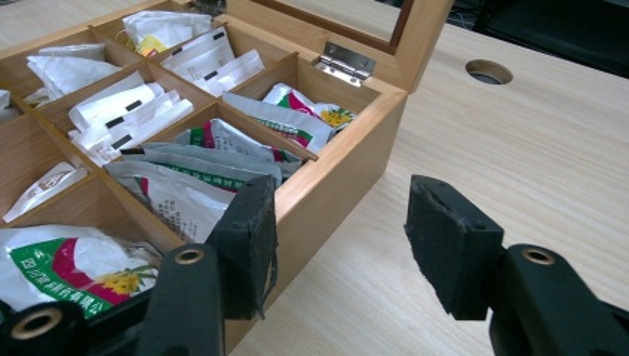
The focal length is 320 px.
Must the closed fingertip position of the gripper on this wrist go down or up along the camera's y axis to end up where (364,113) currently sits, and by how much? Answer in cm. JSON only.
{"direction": "up", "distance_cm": 4.2}

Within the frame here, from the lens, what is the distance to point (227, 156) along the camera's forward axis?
0.494 ft

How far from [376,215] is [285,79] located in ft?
0.370

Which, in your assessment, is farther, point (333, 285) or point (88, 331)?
point (333, 285)

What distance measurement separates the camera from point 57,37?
0.223 meters

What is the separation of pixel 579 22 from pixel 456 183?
1.038 metres

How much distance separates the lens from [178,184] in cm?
14.7

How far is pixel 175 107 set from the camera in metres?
0.177

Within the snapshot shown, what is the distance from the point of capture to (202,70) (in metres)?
0.233

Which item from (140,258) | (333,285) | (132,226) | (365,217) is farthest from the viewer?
(365,217)

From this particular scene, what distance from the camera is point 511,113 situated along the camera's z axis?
308mm

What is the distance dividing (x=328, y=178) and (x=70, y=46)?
0.207m

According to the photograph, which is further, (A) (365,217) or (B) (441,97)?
(B) (441,97)

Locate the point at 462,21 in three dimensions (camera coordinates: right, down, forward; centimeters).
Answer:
(86.1, -90.7, 186.1)

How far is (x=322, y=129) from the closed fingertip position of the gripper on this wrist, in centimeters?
6.4

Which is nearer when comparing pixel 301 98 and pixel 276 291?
pixel 276 291

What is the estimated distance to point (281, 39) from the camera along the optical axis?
0.231 meters

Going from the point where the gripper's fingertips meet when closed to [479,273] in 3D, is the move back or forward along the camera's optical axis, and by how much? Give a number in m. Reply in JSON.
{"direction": "back", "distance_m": 0.043}

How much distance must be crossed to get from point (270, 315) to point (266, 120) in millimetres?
109

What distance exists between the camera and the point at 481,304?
0.236 ft

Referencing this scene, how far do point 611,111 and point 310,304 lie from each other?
34.9 centimetres

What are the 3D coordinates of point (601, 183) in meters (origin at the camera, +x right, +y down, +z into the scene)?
(0.227, 0.004, 0.253)

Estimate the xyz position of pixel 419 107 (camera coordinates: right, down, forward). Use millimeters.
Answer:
(101, -67, 308)

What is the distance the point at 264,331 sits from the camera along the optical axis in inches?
6.92

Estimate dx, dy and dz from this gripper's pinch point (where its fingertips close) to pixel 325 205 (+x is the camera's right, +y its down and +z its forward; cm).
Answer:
(-0.3, 0.8, 6.2)

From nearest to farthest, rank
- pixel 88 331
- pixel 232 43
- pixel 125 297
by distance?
pixel 88 331 → pixel 125 297 → pixel 232 43

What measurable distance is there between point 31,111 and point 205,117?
0.302 ft
